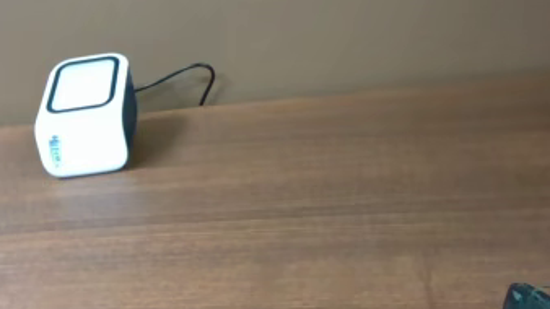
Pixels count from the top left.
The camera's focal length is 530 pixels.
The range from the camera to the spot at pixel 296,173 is 48.5 centimetres.
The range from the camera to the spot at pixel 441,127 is 52.6 centimetres.
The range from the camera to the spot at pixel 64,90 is 53.5 centimetres.
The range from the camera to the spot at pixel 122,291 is 37.7 centimetres.
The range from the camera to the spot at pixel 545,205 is 40.6 centimetres.
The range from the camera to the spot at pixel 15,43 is 62.5 centimetres.
